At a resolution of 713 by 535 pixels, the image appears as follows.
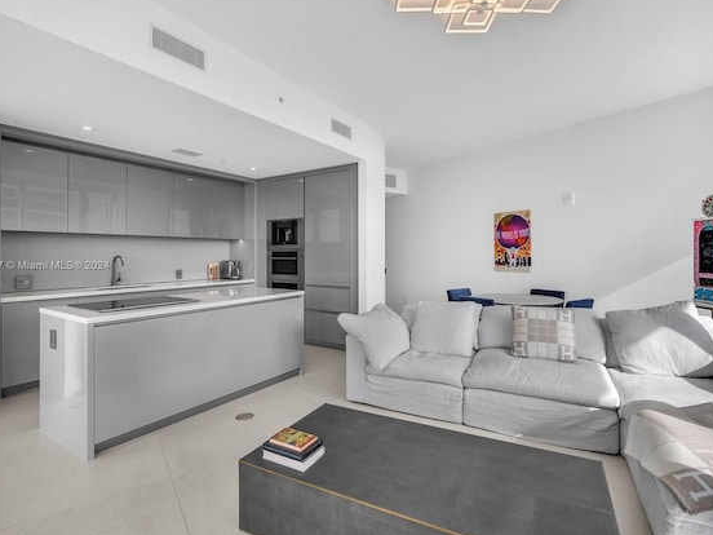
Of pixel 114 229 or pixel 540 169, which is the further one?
pixel 540 169

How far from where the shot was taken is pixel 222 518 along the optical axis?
1877 mm

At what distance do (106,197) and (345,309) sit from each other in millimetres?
3209

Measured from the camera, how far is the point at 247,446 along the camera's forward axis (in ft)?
8.53

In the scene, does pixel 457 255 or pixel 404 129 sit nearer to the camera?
pixel 404 129

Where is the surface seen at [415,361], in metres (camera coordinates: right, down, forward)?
(0.49, 0.77, 3.11)

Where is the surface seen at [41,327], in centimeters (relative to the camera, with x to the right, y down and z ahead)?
(-233, 44, 280)

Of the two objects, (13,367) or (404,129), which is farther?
(404,129)

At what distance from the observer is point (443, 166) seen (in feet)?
21.9

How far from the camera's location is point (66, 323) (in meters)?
2.55

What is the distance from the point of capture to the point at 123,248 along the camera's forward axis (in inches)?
195

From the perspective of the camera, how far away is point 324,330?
5.44 meters

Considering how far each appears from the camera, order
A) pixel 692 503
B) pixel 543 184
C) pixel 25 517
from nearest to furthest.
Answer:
pixel 692 503 → pixel 25 517 → pixel 543 184

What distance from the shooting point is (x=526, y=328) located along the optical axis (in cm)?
309

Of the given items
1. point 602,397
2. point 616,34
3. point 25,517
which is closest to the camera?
point 25,517

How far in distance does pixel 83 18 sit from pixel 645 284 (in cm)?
604

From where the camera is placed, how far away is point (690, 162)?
446 centimetres

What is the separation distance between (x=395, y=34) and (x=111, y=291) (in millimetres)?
3988

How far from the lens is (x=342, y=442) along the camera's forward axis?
1.85 meters

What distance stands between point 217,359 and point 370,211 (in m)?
2.80

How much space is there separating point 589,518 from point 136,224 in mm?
5130

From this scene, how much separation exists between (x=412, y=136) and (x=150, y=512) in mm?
4964

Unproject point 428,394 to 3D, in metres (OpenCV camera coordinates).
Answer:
(0.56, 1.00, 2.95)
